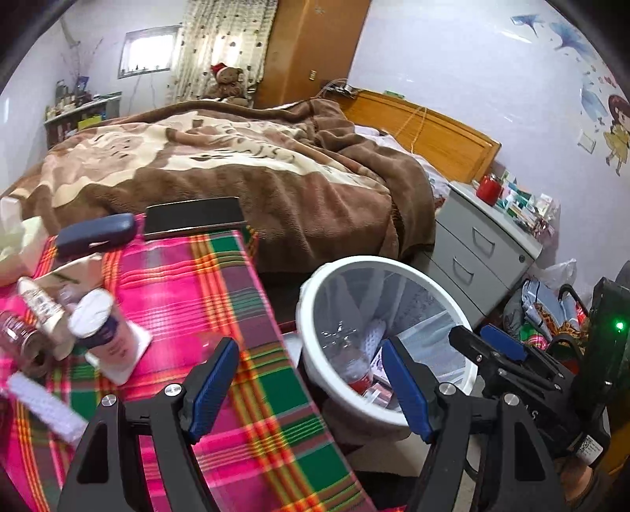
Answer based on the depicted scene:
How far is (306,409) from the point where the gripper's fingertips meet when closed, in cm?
9.3

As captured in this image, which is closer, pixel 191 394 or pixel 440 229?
pixel 191 394

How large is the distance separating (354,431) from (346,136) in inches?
40.87

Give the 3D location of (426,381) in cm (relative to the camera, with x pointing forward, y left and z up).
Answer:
(8.0, -4.4, -4.0)

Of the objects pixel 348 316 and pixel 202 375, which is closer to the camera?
pixel 202 375

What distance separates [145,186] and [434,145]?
126.7 centimetres

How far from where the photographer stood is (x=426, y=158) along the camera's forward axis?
1.070 m

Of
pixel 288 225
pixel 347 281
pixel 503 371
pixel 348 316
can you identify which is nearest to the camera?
pixel 503 371

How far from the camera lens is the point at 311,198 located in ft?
1.994

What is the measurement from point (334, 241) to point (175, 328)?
1.636 ft

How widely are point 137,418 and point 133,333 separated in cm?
14.9

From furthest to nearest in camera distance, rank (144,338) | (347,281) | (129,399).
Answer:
(347,281) → (144,338) → (129,399)

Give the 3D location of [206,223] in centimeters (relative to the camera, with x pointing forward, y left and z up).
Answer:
(31.4, 14.9, 7.5)

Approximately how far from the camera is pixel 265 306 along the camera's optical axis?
0.251 metres

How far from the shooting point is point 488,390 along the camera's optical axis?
10.4 cm

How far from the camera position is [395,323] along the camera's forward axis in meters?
0.397

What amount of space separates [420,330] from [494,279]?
0.510 m

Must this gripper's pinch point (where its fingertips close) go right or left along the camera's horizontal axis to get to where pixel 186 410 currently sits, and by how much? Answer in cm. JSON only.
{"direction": "left", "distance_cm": 4.3}

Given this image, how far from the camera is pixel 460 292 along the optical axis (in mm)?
757

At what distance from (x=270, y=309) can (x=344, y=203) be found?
483 millimetres

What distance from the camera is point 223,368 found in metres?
0.094

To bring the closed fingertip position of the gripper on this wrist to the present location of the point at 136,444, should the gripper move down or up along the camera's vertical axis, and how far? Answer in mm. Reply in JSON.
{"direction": "down", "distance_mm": 28}

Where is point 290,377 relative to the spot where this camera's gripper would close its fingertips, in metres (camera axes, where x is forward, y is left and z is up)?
(0.070, 0.019, -0.054)

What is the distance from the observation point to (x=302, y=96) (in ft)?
4.979

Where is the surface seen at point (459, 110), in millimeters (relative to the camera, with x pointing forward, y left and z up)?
(906, -803, 908)

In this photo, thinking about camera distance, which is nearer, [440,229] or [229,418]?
[229,418]

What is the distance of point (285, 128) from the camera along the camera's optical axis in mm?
1060
